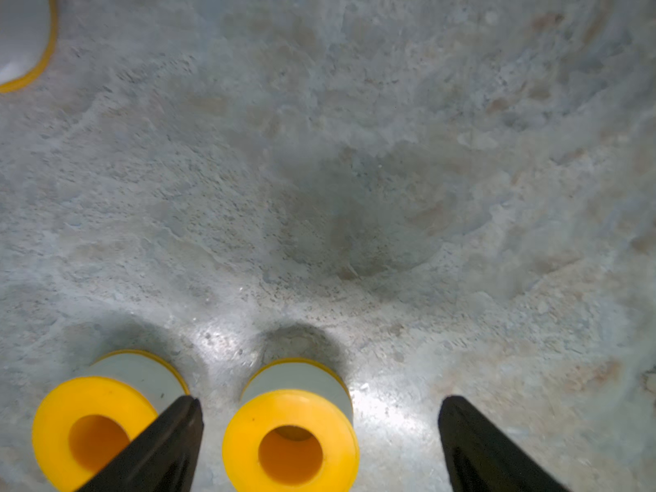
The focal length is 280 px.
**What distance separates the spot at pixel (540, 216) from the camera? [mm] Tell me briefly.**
I'd say 133mm.

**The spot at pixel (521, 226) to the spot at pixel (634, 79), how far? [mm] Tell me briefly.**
Looks like 74mm.

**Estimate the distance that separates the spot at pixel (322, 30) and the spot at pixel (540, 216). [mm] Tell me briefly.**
About 127mm, straight-line.

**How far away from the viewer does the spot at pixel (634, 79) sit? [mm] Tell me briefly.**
I'd say 125mm.

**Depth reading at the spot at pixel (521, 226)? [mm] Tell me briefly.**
133mm or so.

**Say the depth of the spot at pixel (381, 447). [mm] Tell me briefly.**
Estimated at 148mm.

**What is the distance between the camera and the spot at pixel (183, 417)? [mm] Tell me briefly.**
Approximately 80mm.

